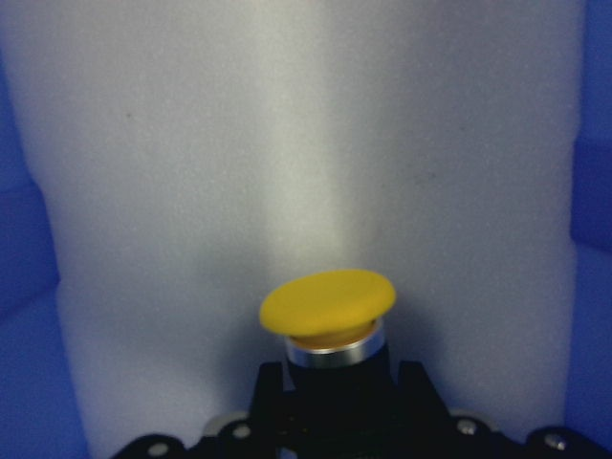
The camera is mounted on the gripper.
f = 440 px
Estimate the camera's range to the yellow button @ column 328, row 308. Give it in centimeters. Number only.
12.3
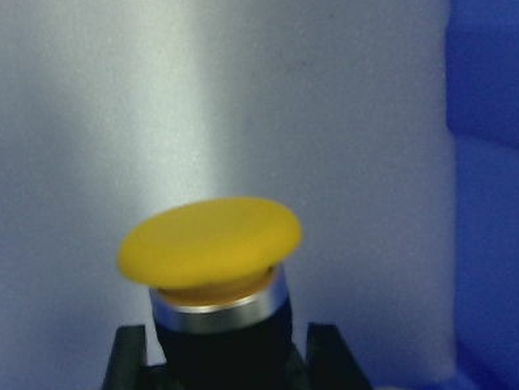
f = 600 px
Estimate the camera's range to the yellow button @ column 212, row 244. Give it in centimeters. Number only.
12.8
